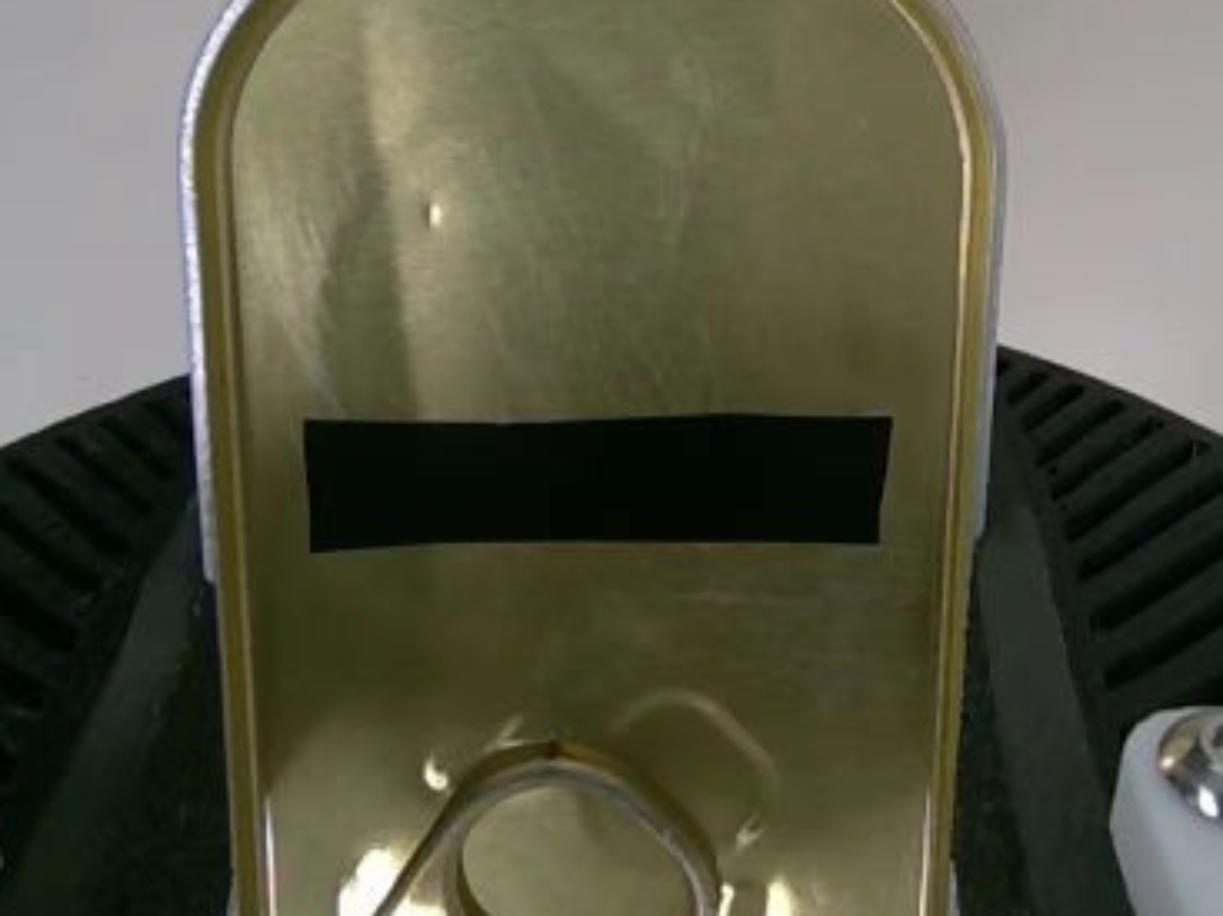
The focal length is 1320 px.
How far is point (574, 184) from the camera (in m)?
0.091
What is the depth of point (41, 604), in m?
0.083
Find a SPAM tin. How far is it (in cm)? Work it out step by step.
Pixel: (598, 231)
Edges: (201, 496), (984, 496)
Apparent span = 984 - 201 = 783 px
Physical span: about 5.4 cm
Depth = focal length * physical span / apparent span = 1320 * 5.4 / 783 = 9.1 cm
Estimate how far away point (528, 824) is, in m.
0.095
